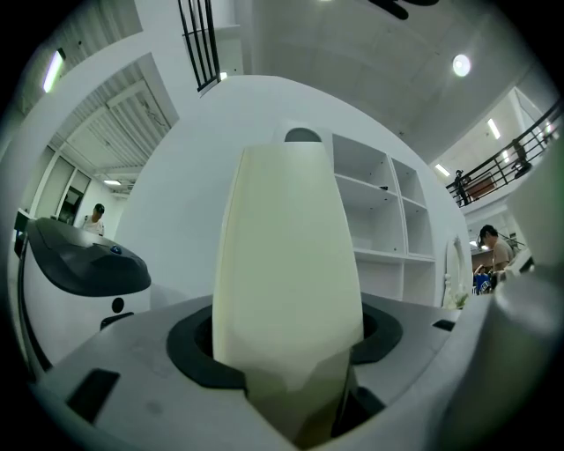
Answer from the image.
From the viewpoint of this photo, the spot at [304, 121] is 38.4 inches away.
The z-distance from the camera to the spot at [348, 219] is 29.5 inches.
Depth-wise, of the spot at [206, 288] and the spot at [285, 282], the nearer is the spot at [285, 282].
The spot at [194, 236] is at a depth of 24.9 inches.
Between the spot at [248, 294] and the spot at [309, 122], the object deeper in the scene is the spot at [309, 122].
